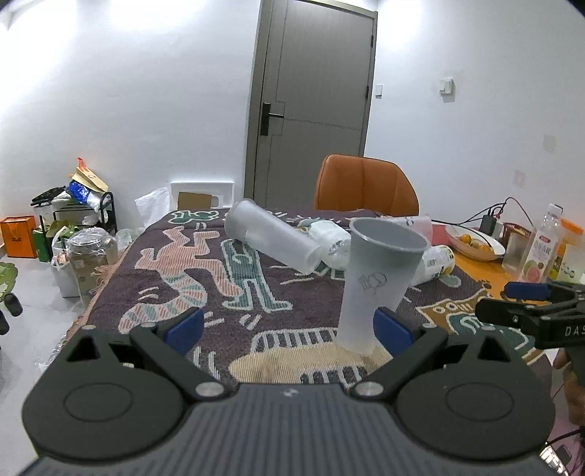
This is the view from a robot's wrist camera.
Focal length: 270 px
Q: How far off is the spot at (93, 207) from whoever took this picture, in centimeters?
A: 141.0 cm
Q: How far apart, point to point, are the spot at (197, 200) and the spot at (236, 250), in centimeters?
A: 142.0 cm
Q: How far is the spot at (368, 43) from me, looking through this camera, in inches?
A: 61.2 in
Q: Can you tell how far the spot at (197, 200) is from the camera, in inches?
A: 69.9 in
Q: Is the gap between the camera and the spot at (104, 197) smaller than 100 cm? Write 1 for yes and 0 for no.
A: 0
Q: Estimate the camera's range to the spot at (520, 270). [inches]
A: 18.5 in
